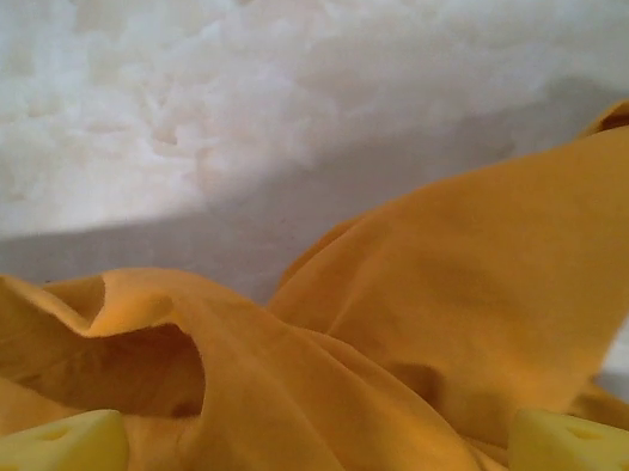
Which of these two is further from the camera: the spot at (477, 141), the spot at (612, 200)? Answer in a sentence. Of the spot at (477, 141) and the spot at (612, 200), the one sitting further away is the spot at (477, 141).
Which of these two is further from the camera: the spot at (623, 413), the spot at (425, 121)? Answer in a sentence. Of the spot at (623, 413) and the spot at (425, 121), the one sitting further away is the spot at (425, 121).
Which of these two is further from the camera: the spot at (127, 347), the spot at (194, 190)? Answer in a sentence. Of the spot at (127, 347) and the spot at (194, 190), the one sitting further away is the spot at (194, 190).
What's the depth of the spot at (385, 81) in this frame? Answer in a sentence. The estimated depth of the spot at (385, 81) from the camera is 21.4 centimetres.
